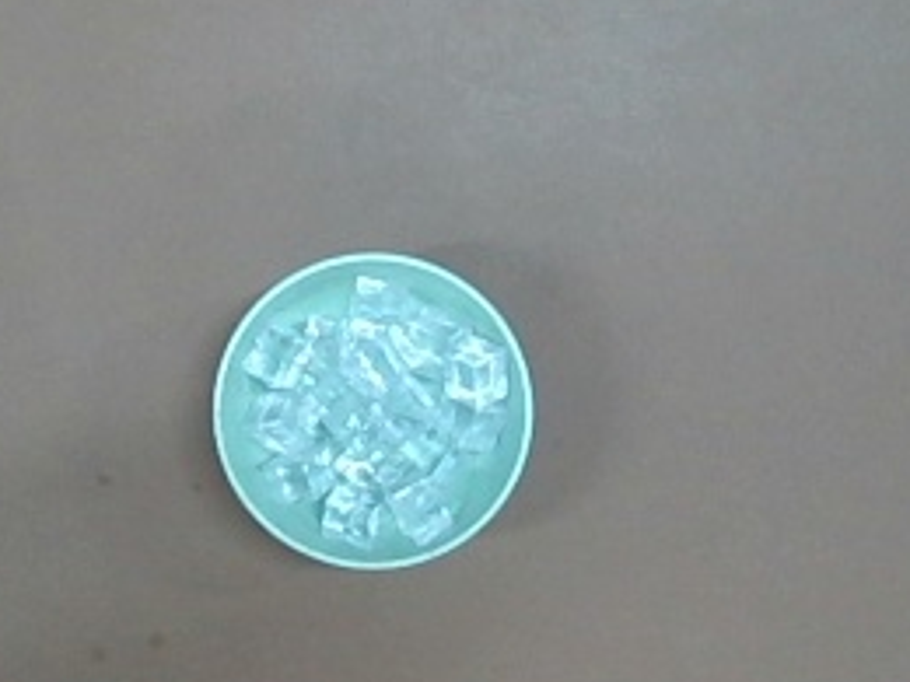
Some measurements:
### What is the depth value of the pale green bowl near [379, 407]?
It's about 23.1 inches away.

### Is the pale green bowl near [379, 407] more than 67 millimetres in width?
yes

